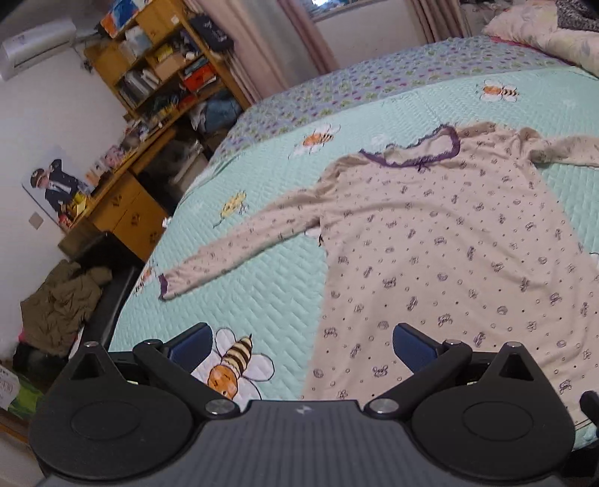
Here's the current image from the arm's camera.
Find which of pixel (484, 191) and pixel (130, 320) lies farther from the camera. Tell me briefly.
Pixel (130, 320) is farther.

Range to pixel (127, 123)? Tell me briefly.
About 205 cm from the camera.

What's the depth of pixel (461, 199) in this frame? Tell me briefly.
I'd say 42 cm.

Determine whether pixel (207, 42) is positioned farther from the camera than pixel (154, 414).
Yep.

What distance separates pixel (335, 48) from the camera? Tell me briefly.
Estimated at 198 cm.

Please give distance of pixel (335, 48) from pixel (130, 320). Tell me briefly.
256 cm

